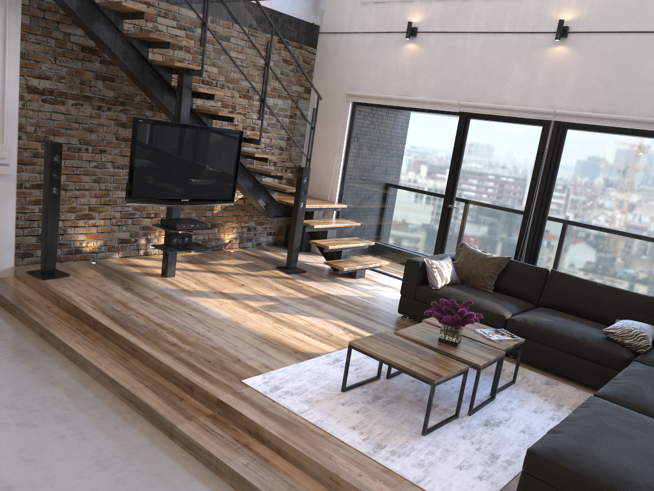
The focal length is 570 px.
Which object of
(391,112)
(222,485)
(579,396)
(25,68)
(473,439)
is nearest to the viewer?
(222,485)

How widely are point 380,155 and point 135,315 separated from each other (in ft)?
12.3

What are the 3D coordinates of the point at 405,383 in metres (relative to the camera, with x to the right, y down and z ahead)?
(0.55, 0.90, 3.95)

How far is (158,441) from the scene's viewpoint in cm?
321

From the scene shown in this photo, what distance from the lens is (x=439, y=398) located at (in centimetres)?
380

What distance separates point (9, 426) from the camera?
3.15 m

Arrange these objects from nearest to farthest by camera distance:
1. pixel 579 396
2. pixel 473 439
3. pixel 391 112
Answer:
1. pixel 473 439
2. pixel 579 396
3. pixel 391 112

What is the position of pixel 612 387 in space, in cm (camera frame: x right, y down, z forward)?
(175, 82, 347)

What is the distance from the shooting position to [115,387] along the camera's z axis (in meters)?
3.63

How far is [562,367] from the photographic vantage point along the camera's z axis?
4446 mm

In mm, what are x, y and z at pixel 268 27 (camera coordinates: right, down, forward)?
(-702, -2717, 6803)

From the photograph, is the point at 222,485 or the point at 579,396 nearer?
the point at 222,485

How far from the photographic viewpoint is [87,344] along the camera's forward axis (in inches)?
161

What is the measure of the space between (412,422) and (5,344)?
9.74 ft

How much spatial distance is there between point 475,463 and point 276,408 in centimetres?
117

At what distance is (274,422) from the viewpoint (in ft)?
10.5

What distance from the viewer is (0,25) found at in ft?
15.5

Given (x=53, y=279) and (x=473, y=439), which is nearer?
(x=473, y=439)

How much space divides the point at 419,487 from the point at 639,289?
11.6ft

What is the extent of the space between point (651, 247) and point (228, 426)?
4.13m

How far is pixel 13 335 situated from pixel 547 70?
17.4 feet

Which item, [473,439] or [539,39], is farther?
[539,39]

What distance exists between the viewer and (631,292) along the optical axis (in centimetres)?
482
